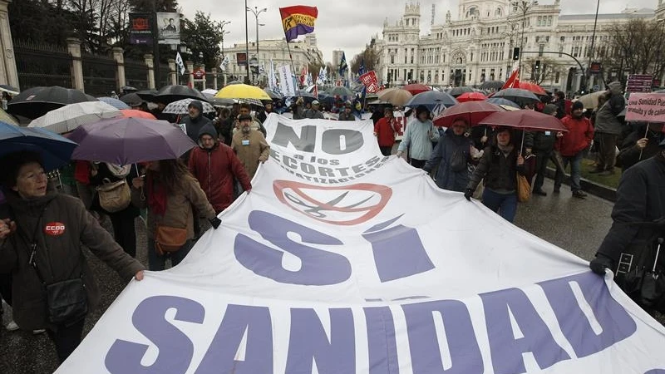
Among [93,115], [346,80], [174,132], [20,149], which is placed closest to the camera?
[20,149]

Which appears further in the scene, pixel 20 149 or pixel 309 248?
pixel 309 248

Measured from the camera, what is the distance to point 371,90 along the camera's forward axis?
62.8ft

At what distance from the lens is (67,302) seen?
2621 millimetres

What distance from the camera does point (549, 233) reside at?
22.5 feet

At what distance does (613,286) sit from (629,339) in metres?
0.41

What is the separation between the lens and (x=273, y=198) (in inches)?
223

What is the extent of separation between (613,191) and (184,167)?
29.4ft

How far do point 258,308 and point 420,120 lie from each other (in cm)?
555

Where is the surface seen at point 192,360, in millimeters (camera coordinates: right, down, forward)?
(-846, 1046, 2553)

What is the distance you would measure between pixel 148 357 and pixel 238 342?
53 cm

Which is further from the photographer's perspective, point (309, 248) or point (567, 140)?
point (567, 140)

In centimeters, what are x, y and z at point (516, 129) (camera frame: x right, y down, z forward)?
(234, -73, 537)

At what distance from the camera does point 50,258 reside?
2.59 meters

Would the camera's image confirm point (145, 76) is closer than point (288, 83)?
No

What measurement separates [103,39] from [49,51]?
2920 centimetres

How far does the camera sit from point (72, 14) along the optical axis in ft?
132

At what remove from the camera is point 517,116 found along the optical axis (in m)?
4.95

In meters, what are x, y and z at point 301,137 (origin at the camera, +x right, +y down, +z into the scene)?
(-0.71, -1.12, 9.60)

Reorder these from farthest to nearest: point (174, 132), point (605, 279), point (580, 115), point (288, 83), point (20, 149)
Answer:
point (288, 83) > point (580, 115) > point (174, 132) > point (605, 279) > point (20, 149)

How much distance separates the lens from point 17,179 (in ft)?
8.15

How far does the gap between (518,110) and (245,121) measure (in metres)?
3.88

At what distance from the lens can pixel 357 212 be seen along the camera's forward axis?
19.3 feet
